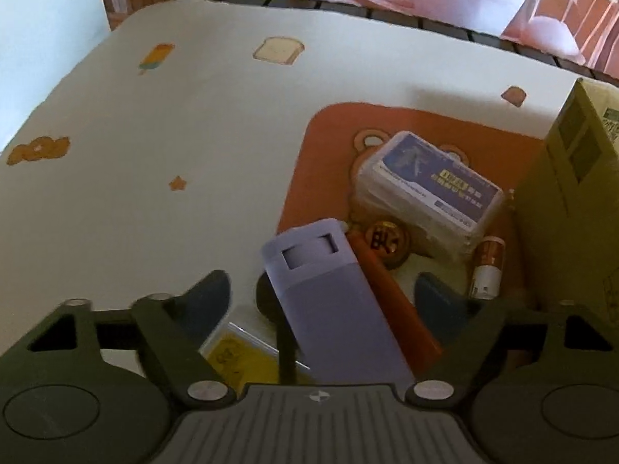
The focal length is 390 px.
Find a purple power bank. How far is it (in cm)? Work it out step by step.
Position in the image: (334, 301)
Opposite edges: (293, 331), (373, 294)
Span in pixels = √((373 - 293)² + (331 - 294)²) = 88 px
True span ≈ 4.0 cm
Distance from the camera = focal length × true span / span in pixels = 390 × 4.0 / 88 = 17.7 cm
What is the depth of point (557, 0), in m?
0.367
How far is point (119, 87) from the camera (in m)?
0.302
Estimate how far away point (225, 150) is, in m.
0.259
